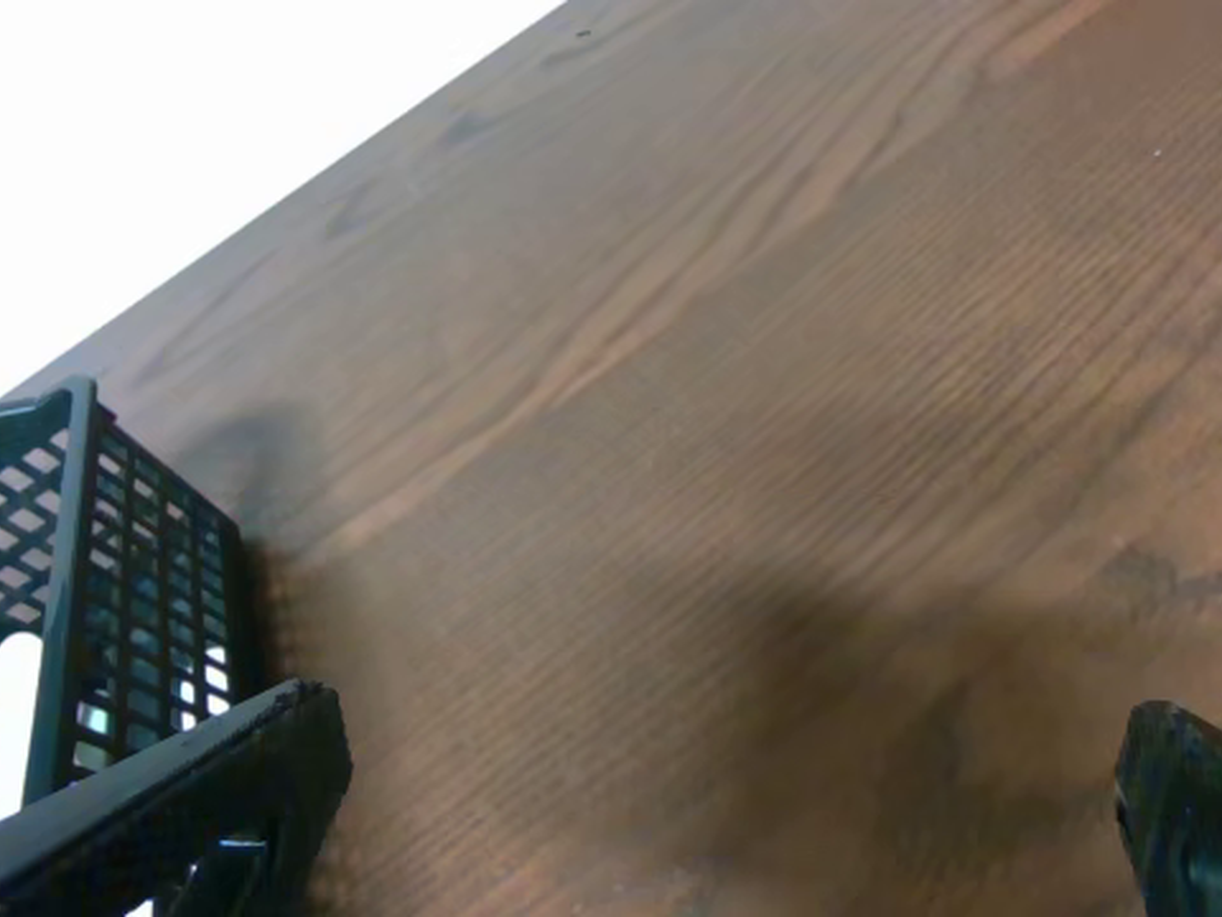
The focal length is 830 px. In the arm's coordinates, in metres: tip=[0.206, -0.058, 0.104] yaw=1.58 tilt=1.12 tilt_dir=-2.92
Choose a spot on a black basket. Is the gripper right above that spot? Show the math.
Black basket: pixel (80, 551)
Going straight down, the gripper lands at: (937, 912)
Offset right in the image ~ -0.219 m
Offset up in the image ~ 0.091 m
Image right, in the arm's axes = (cos(yaw), sin(yaw)) = (cos(1.58), sin(1.58)) = (-0.009, 1.000)
Image up, in the arm's axes = (-sin(yaw), cos(yaw)) = (-1.000, -0.009)
Move = offset right * image right + offset up * image up = -0.219 * (-0.009, 1.000) + 0.091 * (-1.000, -0.009) = (-0.089, -0.220) m
New position = tip + move = (0.206, -0.058) + (-0.089, -0.220) = (0.117, -0.278) m
Distance to move = sqrt((-0.089)**2 + (-0.220)**2) = 0.237 m
Lined up (within 0.02 m)? 0.237 >= 0.02, so no
